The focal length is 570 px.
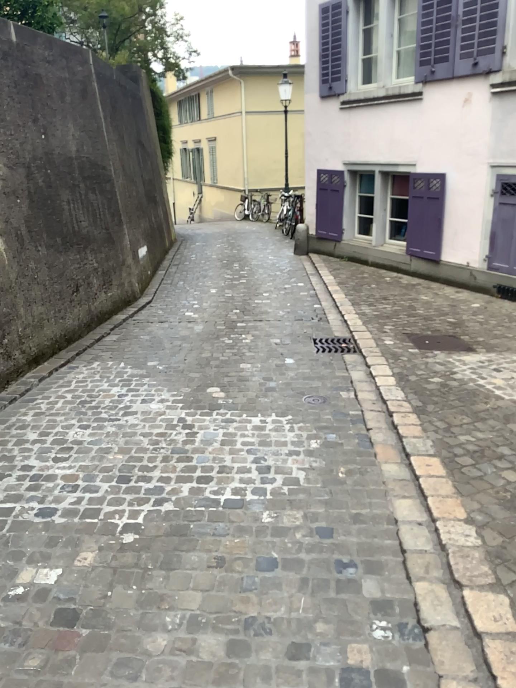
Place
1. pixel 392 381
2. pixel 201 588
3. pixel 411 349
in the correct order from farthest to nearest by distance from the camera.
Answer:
pixel 411 349, pixel 392 381, pixel 201 588

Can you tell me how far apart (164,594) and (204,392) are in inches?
78.0

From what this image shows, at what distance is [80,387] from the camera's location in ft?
13.5

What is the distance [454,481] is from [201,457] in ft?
4.32

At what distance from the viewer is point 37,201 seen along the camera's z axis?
4.72 m

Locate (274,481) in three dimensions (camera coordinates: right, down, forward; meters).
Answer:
(0.09, 0.73, 2.88)

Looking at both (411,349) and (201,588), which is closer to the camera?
(201,588)

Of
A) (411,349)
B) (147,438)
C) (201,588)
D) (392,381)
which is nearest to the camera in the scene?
(201,588)

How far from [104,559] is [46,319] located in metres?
2.87

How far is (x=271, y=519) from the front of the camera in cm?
257

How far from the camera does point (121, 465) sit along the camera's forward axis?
119 inches

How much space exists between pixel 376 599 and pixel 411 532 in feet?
1.47

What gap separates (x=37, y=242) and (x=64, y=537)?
116 inches

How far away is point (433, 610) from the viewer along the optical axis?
2041 mm

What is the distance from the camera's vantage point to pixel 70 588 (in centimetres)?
213

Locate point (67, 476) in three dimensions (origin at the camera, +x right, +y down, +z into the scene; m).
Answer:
(-0.97, 0.71, 2.92)

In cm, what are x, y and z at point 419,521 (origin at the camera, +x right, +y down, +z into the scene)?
(72, 82, 252)

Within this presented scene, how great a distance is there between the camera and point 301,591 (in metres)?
2.13

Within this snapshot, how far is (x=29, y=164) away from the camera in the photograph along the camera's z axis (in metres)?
4.62

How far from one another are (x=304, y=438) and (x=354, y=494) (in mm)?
643

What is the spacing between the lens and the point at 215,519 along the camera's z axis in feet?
8.41
